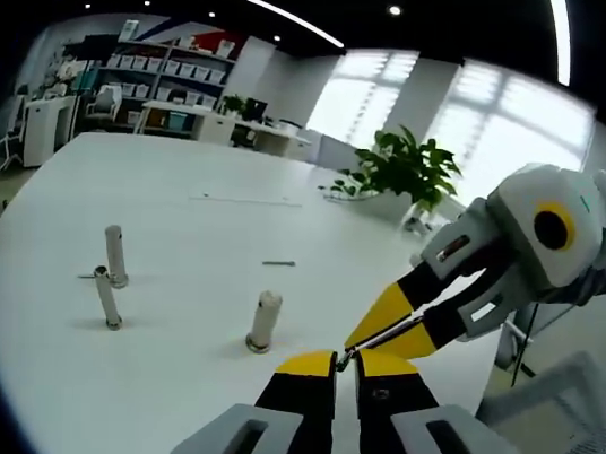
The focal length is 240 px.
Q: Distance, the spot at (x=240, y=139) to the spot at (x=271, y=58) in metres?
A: Approx. 2.61 metres
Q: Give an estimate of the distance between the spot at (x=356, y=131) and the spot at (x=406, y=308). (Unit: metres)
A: Approx. 3.69 metres
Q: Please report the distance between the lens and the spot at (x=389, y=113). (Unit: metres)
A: Approx. 2.85 metres
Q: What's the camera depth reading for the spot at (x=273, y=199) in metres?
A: Approx. 0.61 metres
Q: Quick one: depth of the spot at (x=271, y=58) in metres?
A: Approx. 4.57 metres
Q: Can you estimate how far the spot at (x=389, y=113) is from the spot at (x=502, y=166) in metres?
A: Approx. 1.65 metres
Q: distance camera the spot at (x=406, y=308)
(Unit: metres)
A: Approx. 0.12 metres
